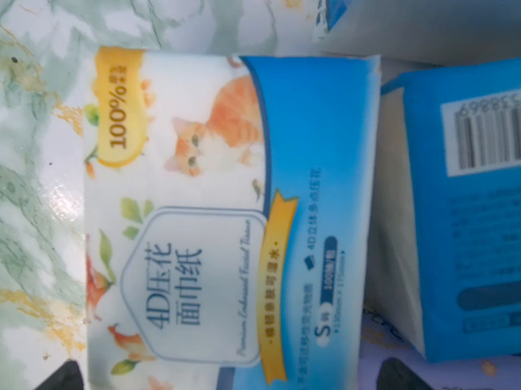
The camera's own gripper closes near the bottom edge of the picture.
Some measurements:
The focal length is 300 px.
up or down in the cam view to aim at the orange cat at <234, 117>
The gripper should go up.
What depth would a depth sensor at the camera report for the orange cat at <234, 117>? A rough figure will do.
Somewhere near 0.09 metres.
